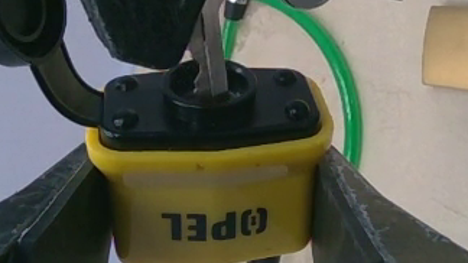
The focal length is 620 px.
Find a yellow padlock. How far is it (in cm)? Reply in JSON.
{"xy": [213, 205], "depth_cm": 12.1}
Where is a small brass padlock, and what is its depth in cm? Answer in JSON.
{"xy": [460, 32], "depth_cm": 41.7}
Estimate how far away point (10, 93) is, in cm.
71.7
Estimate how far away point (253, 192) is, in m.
0.121
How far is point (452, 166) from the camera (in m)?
0.433
